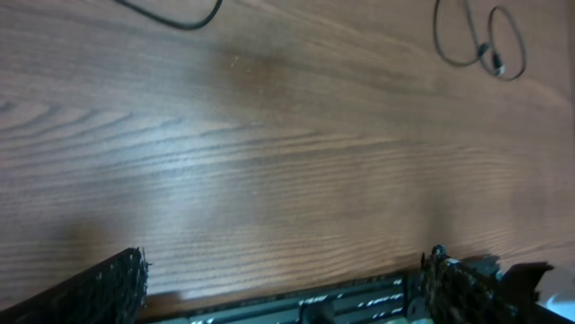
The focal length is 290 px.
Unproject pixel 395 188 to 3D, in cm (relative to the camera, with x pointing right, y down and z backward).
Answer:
(16.8, 4.1, -45.6)

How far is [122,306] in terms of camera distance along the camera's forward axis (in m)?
0.08

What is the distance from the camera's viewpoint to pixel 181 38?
32.2cm

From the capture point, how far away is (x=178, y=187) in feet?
1.02

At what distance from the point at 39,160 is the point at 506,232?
759 millimetres

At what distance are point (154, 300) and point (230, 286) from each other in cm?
7.9

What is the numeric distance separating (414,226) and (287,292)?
0.784 feet

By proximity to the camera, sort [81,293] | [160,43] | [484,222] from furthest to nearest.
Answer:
[484,222], [160,43], [81,293]

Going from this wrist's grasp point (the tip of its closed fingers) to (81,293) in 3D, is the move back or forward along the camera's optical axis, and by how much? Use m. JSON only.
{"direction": "back", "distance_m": 0.027}

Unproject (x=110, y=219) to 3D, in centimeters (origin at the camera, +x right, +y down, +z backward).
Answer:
(-17.3, 5.5, -28.2)

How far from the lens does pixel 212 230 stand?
0.33 m

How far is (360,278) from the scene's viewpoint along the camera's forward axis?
0.41 metres

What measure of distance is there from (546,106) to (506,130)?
0.652 ft

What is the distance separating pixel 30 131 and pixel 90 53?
9.0 centimetres

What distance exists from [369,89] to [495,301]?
1.350 ft

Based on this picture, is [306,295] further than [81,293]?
Yes

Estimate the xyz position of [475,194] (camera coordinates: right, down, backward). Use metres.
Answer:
(0.356, 0.062, -0.550)

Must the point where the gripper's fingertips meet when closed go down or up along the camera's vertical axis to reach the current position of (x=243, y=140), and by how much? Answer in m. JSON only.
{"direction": "up", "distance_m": 0.059}

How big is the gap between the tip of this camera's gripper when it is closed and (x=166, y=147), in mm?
254

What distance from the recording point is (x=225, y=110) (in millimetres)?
340

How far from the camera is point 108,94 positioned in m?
0.29

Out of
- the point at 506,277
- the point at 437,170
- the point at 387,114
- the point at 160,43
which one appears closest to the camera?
the point at 160,43

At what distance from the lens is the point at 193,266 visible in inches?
12.35

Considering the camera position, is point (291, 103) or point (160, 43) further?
point (291, 103)

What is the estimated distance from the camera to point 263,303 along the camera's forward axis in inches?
12.94

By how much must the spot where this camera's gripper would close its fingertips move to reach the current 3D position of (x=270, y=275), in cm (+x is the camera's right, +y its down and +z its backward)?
(-2.0, 10.4, -25.9)
